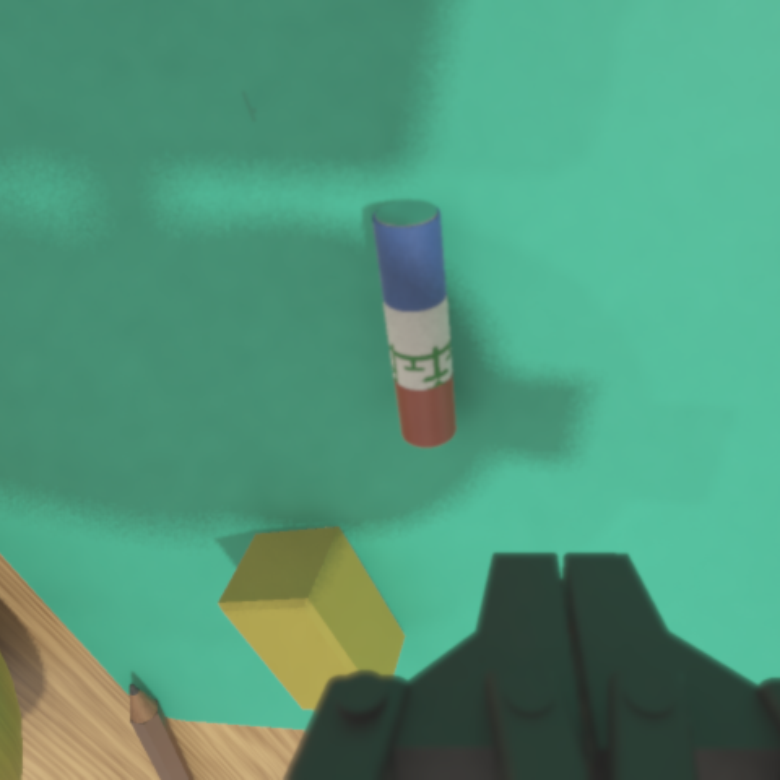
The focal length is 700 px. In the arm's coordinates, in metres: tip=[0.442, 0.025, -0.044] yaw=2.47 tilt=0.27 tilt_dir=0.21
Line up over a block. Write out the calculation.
Block: at (311, 611)
Going straight down, the gripper lands at: (582, 361)
Gap right in the picture ≈ -0.051 m
Gap up in the picture ≈ -0.057 m
Picture right, in the arm's axes = (cos(yaw), sin(yaw)) = (cos(2.47), sin(2.47)) = (-0.783, 0.622)
Picture up, in the arm's axes = (-sin(yaw), cos(yaw)) = (-0.622, -0.783)
Move = gap right × picture right + gap up × picture up = -0.051 × (-0.783, 0.622) + (-0.057) × (-0.622, -0.783) = (0.075, 0.013) m
New position = tip + move = (0.442, 0.025) + (0.075, 0.013) = (0.517, 0.038) m
Distance to move = √(0.075² + 0.013²) = 0.076 m
Lined up before the move (within 0.02 m)? 0.076 ≥ 0.02, so no
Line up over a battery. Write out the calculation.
Battery: at (416, 319)
Going straight down, the gripper lands at: (582, 361)
Gap right in the picture ≈ -0.027 m
Gap up in the picture ≈ 0.012 m
Picture right, in the arm's axes = (cos(yaw), sin(yaw)) = (cos(2.47), sin(2.47)) = (-0.783, 0.622)
Picture up, in the arm's axes = (-sin(yaw), cos(yaw)) = (-0.622, -0.783)
Move = gap right × picture right + gap up × picture up = -0.027 × (-0.783, 0.622) + 0.012 × (-0.622, -0.783) = (0.014, -0.026) m
New position = tip + move = (0.442, 0.025) + (0.014, -0.026) = (0.456, -0.001) m
Distance to move = √(0.014² + (-0.026)²) = 0.030 m
Lined up before the move (within 0.02 m)? 0.030 ≥ 0.02, so no
